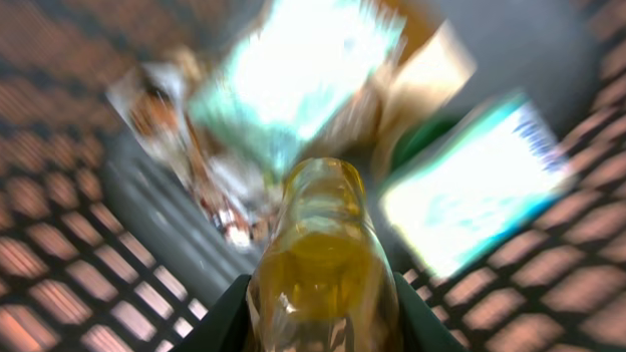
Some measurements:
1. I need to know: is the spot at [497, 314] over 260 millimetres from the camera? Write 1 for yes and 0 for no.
0
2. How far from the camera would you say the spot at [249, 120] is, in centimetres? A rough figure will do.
Close to 21 centimetres.
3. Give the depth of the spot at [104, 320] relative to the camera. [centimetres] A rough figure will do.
Roughly 18 centimetres from the viewpoint.
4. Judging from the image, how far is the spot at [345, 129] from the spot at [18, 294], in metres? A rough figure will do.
Somewhere around 0.20 metres.
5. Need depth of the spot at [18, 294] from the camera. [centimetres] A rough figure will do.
16 centimetres from the camera.
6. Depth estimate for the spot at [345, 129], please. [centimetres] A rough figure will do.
Looks like 22 centimetres.
